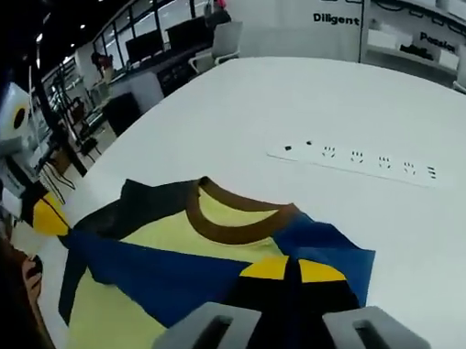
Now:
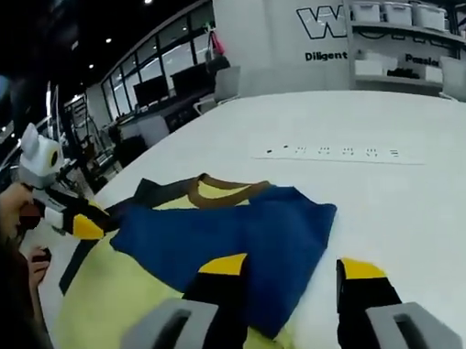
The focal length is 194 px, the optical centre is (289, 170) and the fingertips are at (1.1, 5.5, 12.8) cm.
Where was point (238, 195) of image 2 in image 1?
[258, 227]
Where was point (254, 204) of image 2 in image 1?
[281, 248]
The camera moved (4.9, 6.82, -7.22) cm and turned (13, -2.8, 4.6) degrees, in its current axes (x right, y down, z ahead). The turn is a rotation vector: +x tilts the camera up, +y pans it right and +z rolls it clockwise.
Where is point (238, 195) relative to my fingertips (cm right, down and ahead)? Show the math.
Match in image 1: (258, 227)
Lens distortion: small
With the camera's turn undone = (258, 227) rotated by (-13, 2.8, -4.6) degrees = (272, 281)
Shift in y = 281 - 195 = 86 px
Pixels from centre = 281 - 170 = 111 px
Depth = (focal length × move down - pixels from centre × move ahead) / shift = (194 × 6.82 - 111 × (-7.22)) / 86 = (1323.08 - (-801.42)) / 86 = 2124.5 / 86 = 24.7 cm
Right of the camera ≈ -6.8 cm
Down from the camera ≈ 3.3 cm
From the fingertips = (right, down, depth) - fingertips = (-6.8, 3.3, 24.7) - (1.1, 5.5, 12.8) = (-7.9, -2.2, 11.9) cm
Between the fingers? no
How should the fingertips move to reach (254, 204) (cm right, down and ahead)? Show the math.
Match in image 1: (281, 248)
Lens distortion: small
With the camera's turn undone = (281, 248) rotated by (-13, 2.8, -4.6) degrees = (299, 305)
Shift in y = 305 - 204 = 101 px
Pixels from centre = 305 - 170 = 135 px
Depth = (focal length × move down - pixels from centre × move ahead) / shift = (194 × 6.82 - 135 × (-7.22)) / 101 = (1323.08 - (-974.7)) / 101 = 2297.78 / 101 = 22.8 cm
Right of the camera = (x - centre x) × depth / focal length = (254 - 289) × 22.8 / 194 = -4.1 cm
Down from the camera = (y - centre y) × depth / focal length = (204 - 170) × 22.8 / 194 = 4.0 cm
From the fingertips = (right, down, depth) - fingertips = (-4.1, 4.0, 22.8) - (1.1, 5.5, 12.8) = (-5.2, -1.5, 10.0) cm
Between the fingers? no
